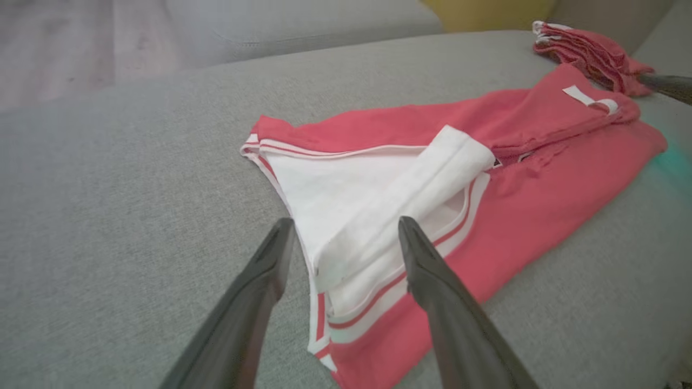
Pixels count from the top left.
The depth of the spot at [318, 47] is 0.490 meters.
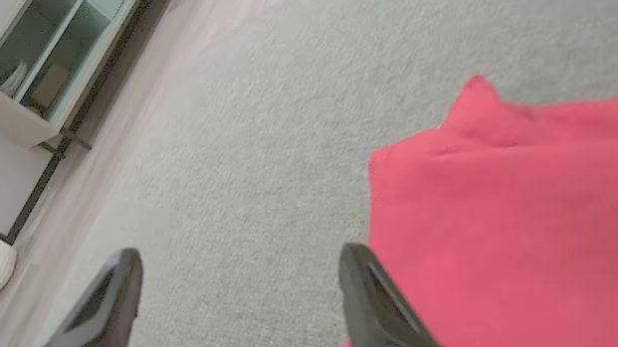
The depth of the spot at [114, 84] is 2.239 meters.
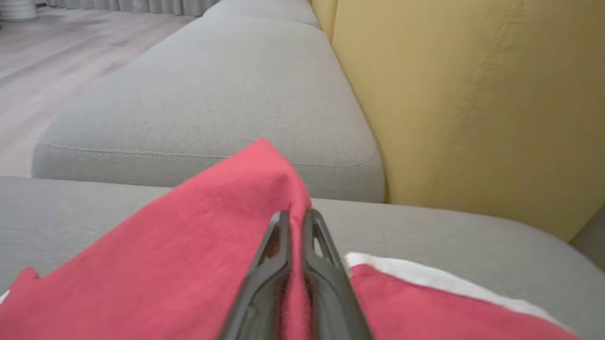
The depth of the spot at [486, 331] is 0.158 meters.
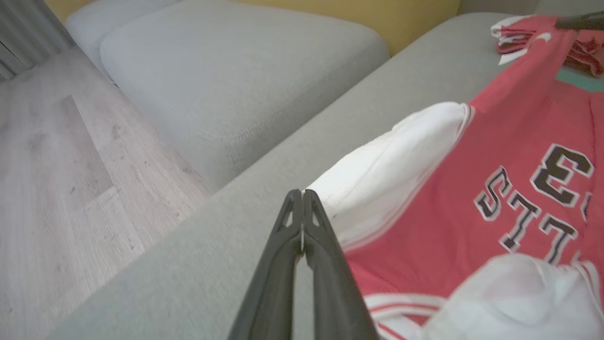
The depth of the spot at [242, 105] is 0.449 meters.
